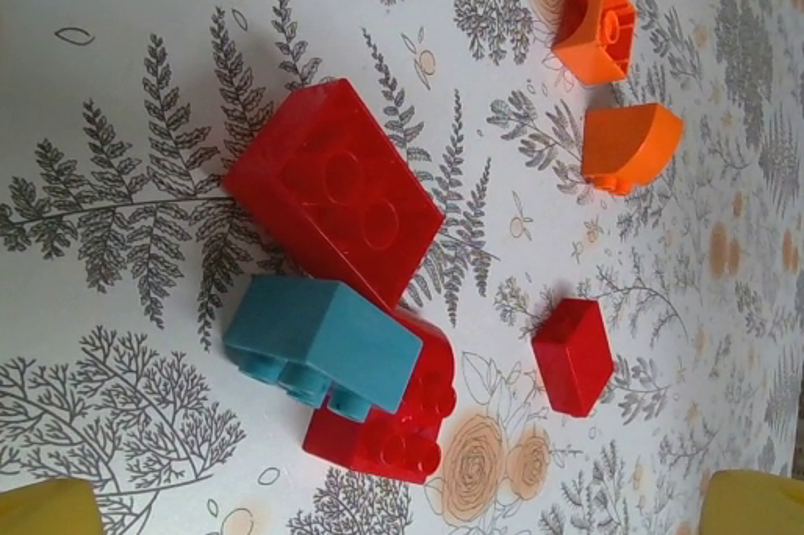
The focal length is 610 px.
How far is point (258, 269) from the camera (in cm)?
15.0
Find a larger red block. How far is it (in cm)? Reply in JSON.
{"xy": [394, 446], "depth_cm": 15.4}
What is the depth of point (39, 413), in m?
0.12
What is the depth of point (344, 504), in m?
0.17
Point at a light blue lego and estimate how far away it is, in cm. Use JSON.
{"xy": [308, 337], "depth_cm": 12.5}
